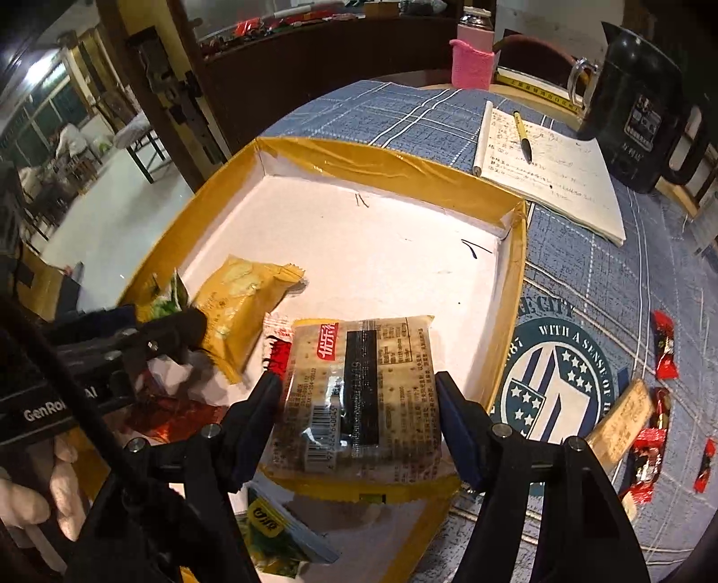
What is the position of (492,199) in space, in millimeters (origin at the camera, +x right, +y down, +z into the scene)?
(92, -70, 160)

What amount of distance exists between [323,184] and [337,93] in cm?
33.4

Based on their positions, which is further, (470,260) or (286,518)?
(470,260)

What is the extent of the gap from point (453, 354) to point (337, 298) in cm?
7.9

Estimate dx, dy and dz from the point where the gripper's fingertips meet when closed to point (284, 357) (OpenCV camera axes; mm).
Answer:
(-39, -8, 13)

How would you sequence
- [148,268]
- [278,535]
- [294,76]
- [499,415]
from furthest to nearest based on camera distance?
1. [294,76]
2. [148,268]
3. [499,415]
4. [278,535]

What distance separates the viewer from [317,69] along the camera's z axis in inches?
33.01

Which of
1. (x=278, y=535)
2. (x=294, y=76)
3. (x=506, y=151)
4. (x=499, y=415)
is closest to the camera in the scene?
(x=278, y=535)

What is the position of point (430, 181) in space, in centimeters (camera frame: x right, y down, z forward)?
(5.2, -8.6, 17.7)

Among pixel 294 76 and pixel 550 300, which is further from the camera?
pixel 294 76

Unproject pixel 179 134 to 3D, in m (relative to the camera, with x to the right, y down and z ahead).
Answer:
(-0.750, -0.715, 0.830)

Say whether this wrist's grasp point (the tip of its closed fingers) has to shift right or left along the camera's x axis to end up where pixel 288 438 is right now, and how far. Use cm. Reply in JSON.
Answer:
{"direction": "left", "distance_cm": 2.8}

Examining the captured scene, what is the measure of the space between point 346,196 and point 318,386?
15.5 centimetres

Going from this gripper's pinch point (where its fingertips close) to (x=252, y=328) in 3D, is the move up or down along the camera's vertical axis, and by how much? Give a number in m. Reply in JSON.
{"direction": "up", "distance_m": 0.022}

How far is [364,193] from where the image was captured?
0.209 m

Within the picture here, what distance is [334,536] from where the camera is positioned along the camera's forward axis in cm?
11.0

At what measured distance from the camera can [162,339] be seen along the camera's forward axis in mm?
104

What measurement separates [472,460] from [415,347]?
0.060m

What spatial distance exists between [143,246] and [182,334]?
5.842ft

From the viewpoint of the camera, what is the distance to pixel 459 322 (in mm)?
158

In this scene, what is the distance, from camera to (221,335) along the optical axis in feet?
0.438

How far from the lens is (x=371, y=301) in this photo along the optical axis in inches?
6.65

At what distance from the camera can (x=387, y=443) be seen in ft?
0.306

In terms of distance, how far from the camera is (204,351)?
5.36 inches

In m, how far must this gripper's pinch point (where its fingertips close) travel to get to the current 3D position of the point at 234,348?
0.070

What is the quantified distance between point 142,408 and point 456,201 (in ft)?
0.802

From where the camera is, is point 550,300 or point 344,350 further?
point 550,300
